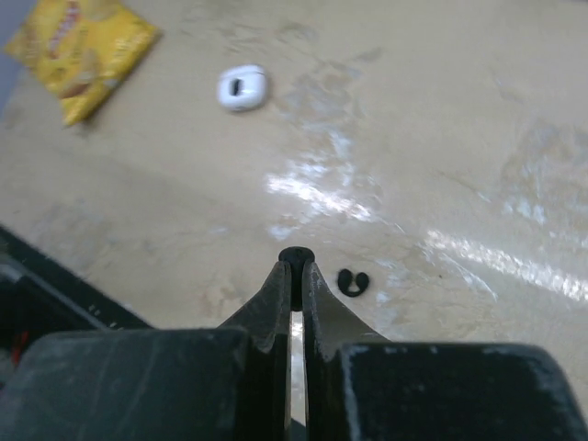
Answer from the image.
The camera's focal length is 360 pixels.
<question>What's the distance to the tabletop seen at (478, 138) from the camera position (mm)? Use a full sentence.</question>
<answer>From the viewpoint of this photo, the tabletop seen at (478, 138) is 291 millimeters away.</answer>
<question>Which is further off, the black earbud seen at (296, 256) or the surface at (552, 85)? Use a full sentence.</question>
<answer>For the black earbud seen at (296, 256) versus the surface at (552, 85), the deeper object is the surface at (552, 85).</answer>
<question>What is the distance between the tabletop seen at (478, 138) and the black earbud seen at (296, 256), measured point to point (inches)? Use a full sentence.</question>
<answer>The distance separating the tabletop seen at (478, 138) and the black earbud seen at (296, 256) is roughly 8.8 inches.</answer>
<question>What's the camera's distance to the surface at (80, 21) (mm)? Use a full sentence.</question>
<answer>From where the picture was taken, the surface at (80, 21) is about 488 millimeters away.</answer>
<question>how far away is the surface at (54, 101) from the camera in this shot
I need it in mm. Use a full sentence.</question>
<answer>The surface at (54, 101) lies at roughly 525 millimeters from the camera.</answer>
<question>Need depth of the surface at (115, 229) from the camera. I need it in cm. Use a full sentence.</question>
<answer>The z-distance from the camera to the surface at (115, 229) is 42.4 centimeters.</answer>
